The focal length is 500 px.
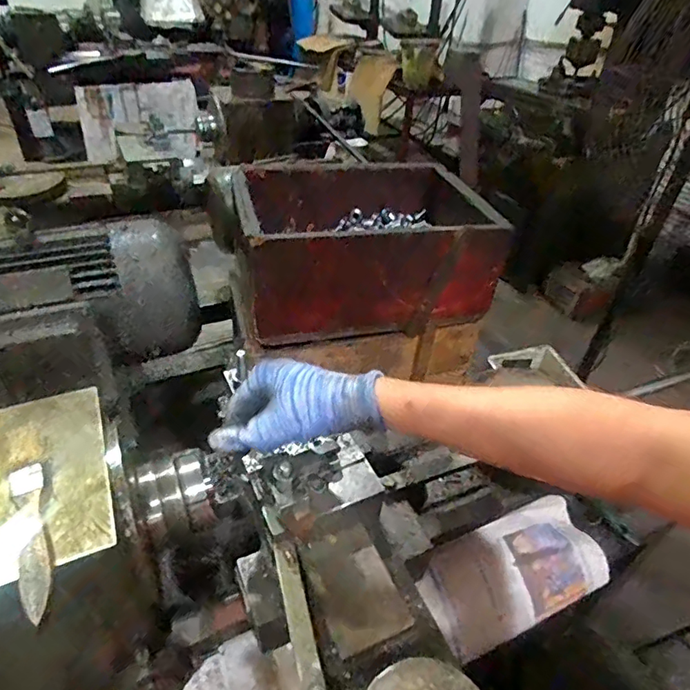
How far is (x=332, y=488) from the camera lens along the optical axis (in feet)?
1.56

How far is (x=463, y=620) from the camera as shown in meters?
0.56

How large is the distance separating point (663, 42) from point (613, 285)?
1.38m

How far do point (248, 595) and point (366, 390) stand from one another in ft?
0.75

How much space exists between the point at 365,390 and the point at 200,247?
3.240 feet

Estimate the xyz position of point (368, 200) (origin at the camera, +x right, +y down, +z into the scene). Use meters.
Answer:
(0.041, -0.246, 0.851)

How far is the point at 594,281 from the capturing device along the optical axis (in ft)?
7.81

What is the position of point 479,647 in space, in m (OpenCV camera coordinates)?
(0.149, 0.333, 0.551)

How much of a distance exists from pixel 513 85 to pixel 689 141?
1373 millimetres

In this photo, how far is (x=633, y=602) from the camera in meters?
1.25

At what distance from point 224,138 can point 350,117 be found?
0.35 metres

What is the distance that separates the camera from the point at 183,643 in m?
0.43

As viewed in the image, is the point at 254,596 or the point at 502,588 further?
the point at 502,588

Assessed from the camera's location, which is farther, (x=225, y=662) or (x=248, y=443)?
(x=225, y=662)

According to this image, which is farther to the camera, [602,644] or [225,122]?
[225,122]

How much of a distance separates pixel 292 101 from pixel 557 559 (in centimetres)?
115.6

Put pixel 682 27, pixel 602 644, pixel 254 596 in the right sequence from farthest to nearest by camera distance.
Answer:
pixel 682 27, pixel 602 644, pixel 254 596

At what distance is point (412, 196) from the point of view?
84.5cm

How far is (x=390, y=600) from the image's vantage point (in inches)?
16.96

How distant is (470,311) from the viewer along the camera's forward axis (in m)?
0.73

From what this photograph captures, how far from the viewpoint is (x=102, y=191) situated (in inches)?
47.11

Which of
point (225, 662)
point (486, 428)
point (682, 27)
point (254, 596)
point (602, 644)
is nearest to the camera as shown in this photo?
point (486, 428)

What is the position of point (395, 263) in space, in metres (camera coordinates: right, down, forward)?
(0.066, -0.106, 0.650)
